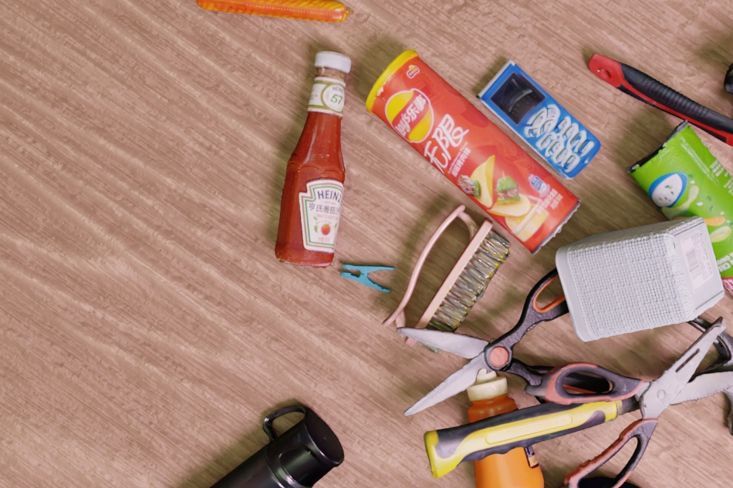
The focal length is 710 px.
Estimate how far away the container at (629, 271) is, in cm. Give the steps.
Opposite edges: (564, 296), (717, 265)
Actual size parallel to the image plane: about 14.0 cm
Apparent size = sqrt((717 - 564)^2 + (296 - 265)^2) = 156 px
Depth = focal length * actual size / apparent size = 710 * 14.0 / 156 = 63.7 cm
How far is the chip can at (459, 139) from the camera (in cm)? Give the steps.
Opposite edges: (382, 72), (559, 232)
Actual size parallel to the image plane: about 22.5 cm
Apparent size = sqrt((559 - 382)^2 + (232 - 72)^2) = 239 px
Depth = focal length * actual size / apparent size = 710 * 22.5 / 239 = 66.8 cm
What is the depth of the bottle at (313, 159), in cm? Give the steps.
Opposite edges: (331, 51), (302, 265)
Actual size parallel to the image plane: about 21.0 cm
Apparent size = sqrt((331 - 302)^2 + (265 - 51)^2) = 216 px
Depth = focal length * actual size / apparent size = 710 * 21.0 / 216 = 69.0 cm
